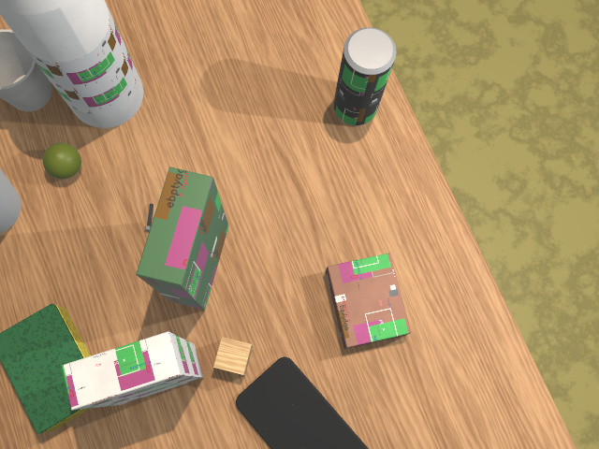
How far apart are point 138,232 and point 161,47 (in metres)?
0.234

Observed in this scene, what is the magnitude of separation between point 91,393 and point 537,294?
4.017ft

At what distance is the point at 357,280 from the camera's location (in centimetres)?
67.2

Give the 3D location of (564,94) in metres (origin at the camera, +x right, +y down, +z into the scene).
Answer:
(0.687, -0.338, 1.621)

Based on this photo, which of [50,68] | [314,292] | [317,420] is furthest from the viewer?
[314,292]

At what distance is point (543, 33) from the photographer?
1.664 metres

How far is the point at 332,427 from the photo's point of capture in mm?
653

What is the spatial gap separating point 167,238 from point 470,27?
54.06 inches

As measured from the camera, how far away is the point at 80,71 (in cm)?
61.0

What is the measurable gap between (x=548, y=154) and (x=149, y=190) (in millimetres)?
1181

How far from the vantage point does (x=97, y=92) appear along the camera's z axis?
25.84 inches

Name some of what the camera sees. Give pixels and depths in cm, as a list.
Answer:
- box (131, 371): 51.2 cm
- sponge (41, 363): 63.1 cm
- ball (62, 161): 68.6 cm
- can (363, 75): 62.6 cm

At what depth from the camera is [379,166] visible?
29.00 inches

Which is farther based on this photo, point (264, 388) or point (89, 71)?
point (264, 388)

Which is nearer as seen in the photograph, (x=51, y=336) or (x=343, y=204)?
(x=51, y=336)

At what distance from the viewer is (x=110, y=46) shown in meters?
0.617

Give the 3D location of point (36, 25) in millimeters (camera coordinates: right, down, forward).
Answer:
(-223, -168, 530)

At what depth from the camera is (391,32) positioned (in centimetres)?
165.2
